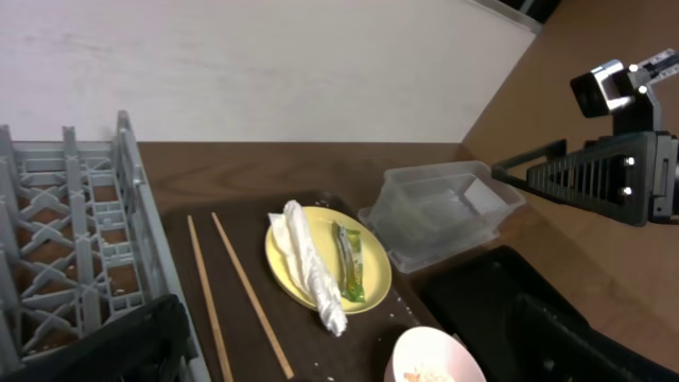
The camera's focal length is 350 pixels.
Operator: Which is in closer range of the fingertips, the white bowl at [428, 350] or the dish rack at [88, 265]?
Robot: the dish rack
